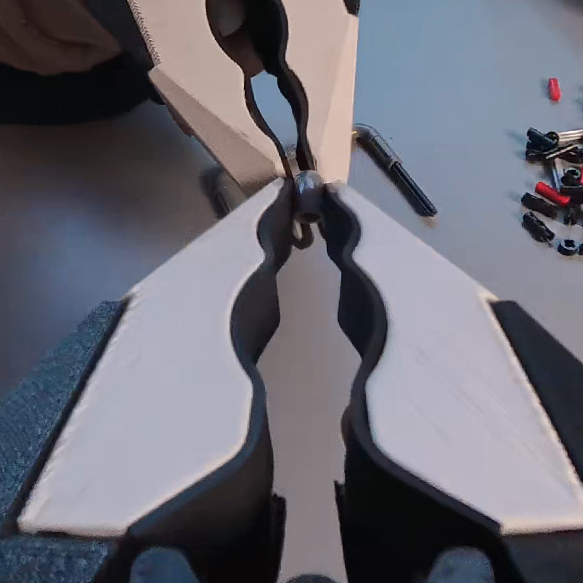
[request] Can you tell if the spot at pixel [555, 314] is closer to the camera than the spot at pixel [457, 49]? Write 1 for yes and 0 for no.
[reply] 1
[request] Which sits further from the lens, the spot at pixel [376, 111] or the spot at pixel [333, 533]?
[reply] spot at pixel [376, 111]
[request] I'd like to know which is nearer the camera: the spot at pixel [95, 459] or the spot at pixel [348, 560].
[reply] spot at pixel [95, 459]
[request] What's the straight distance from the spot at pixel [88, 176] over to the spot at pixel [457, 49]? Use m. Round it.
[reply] 0.22
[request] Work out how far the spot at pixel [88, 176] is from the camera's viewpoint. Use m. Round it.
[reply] 0.30
